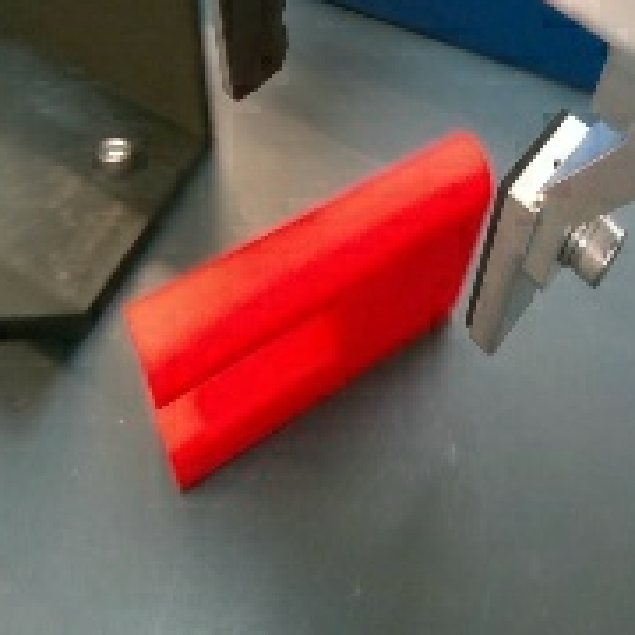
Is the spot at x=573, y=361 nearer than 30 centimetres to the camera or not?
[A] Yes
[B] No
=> [A]
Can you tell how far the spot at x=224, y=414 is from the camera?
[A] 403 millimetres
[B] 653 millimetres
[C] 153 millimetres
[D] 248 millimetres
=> [C]
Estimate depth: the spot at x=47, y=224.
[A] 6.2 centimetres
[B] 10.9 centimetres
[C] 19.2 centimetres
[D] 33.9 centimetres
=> [C]
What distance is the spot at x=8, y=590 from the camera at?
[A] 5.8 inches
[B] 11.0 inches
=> [A]
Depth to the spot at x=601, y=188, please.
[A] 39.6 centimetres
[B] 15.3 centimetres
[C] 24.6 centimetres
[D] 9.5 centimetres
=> [D]
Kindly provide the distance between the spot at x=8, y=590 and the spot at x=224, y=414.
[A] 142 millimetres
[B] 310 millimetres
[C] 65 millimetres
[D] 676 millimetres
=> [C]
